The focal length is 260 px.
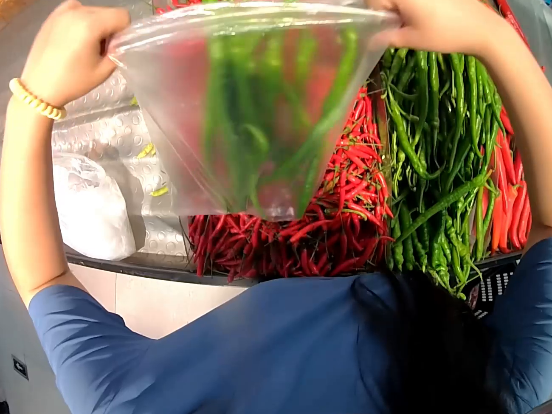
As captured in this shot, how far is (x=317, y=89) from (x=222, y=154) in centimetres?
14.8

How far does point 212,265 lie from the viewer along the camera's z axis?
46.5 cm

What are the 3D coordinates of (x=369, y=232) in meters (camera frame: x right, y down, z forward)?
(0.170, 0.047, 0.450)

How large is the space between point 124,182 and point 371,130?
20.22 inches

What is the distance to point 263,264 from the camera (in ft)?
1.477

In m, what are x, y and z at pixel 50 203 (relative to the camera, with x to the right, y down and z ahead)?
(-0.217, 0.000, 0.184)

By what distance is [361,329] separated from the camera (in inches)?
8.35

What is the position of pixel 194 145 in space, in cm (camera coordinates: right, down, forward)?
(-9.9, -7.6, 30.5)

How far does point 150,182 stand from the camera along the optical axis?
51.0cm

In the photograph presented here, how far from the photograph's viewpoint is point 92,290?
1422 millimetres

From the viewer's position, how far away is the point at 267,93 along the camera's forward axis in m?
0.284

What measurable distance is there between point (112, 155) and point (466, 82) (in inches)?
28.61

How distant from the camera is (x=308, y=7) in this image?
15.0cm

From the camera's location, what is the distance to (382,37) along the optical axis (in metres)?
0.184

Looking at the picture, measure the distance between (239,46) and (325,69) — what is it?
0.103m

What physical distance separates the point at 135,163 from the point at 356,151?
1.444ft

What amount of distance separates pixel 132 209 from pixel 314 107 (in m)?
0.434

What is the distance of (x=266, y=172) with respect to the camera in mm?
368
